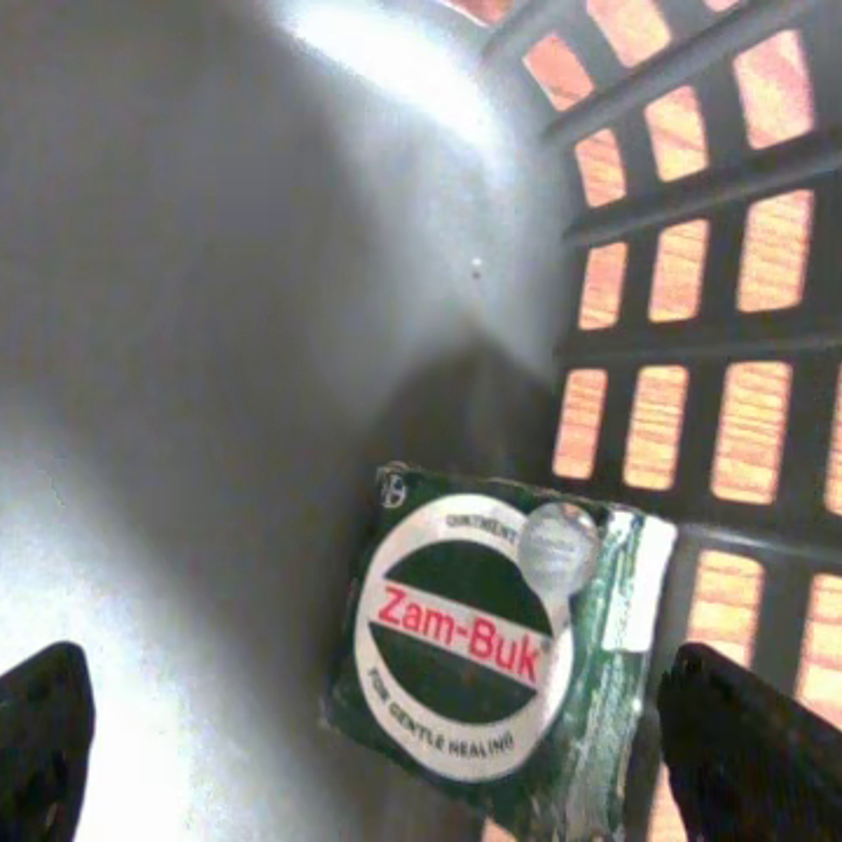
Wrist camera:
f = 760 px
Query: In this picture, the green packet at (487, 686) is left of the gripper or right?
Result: Right
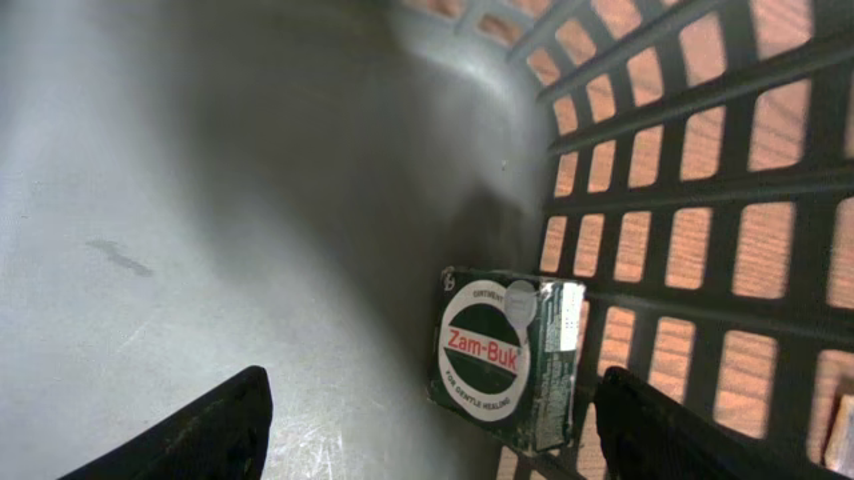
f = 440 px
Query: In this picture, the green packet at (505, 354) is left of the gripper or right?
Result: Right
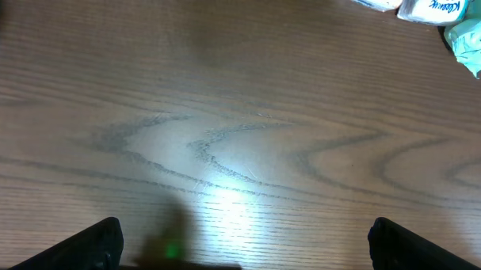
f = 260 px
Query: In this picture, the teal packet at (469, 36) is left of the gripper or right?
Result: Right
